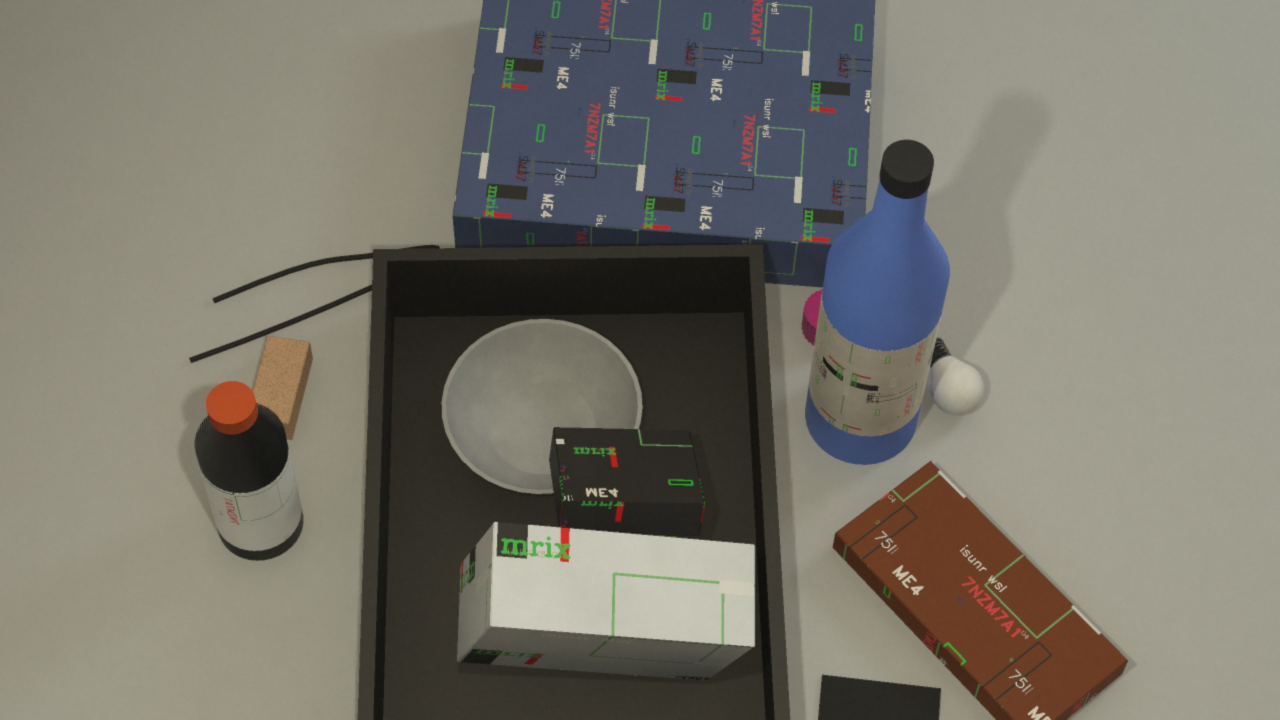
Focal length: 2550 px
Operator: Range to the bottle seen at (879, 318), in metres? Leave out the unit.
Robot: 1.55
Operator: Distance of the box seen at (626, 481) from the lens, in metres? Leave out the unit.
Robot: 1.59
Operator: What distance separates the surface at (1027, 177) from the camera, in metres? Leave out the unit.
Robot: 1.83
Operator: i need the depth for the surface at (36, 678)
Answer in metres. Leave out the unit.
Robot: 1.62
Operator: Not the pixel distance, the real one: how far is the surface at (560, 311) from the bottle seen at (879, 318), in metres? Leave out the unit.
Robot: 0.29
